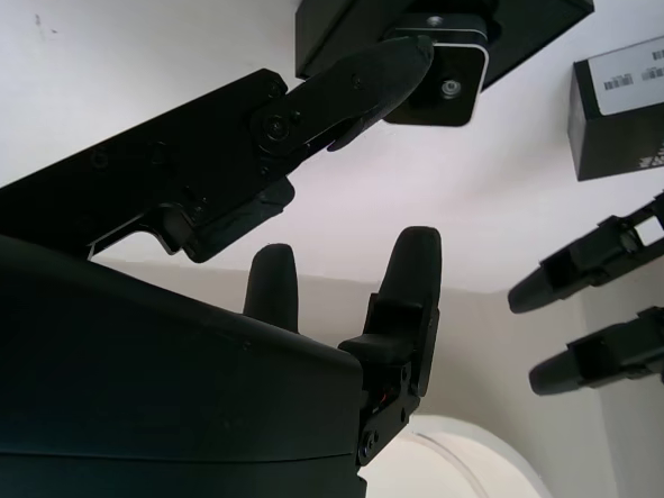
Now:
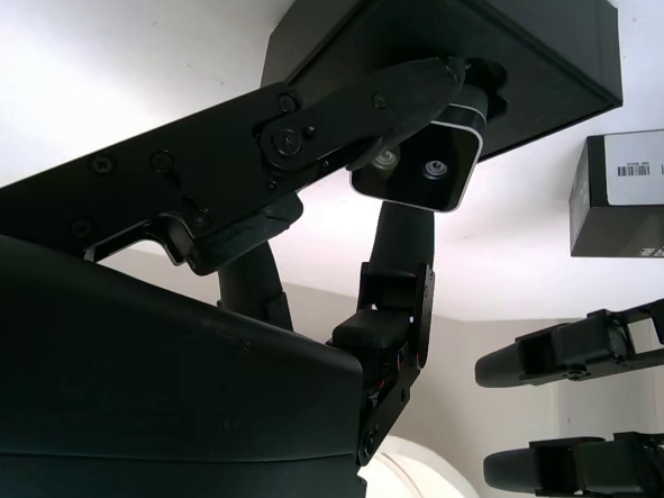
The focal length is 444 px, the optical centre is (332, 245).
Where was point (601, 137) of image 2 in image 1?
[585, 61]
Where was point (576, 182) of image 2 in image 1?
[571, 109]
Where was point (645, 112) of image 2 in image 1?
[619, 31]
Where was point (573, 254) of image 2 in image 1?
[580, 178]
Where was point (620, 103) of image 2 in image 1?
[592, 8]
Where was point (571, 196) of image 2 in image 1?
[569, 126]
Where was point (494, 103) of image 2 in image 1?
[491, 29]
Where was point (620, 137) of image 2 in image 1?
[602, 58]
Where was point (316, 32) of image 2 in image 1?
out of view
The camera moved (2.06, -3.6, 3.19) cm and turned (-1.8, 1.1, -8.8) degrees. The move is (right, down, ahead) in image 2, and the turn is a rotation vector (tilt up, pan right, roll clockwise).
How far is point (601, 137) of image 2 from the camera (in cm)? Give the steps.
Match in image 1: (585, 61)
Lens distortion: small
Corrected for the turn = (585, 61) rotated by (1.8, -1.1, 8.8) degrees = (603, 87)
Parallax in y = 87 - 137 = -50 px
Pixels from centre = 87 - 245 = -158 px
Depth = (focal length * move down - pixels from centre * move ahead) / parallax = (444 * (-3.6) - (-158) * 3.19) / (-50) = (-1598.4 - (-504.02)) / (-50) = -1094.38 / (-50) = 21.9 cm
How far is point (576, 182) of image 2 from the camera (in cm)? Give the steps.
Match in image 1: (571, 109)
Lens distortion: small
Corrected for the turn = (571, 109) rotated by (1.8, -1.1, 8.8) degrees = (581, 133)
Parallax in y = 133 - 182 = -49 px
Pixels from centre = 133 - 245 = -112 px
Depth = (focal length * move down - pixels from centre * move ahead) / parallax = (444 * (-3.6) - (-112) * 3.19) / (-49) = (-1598.4 - (-357.28)) / (-49) = -1241.12 / (-49) = 25.3 cm
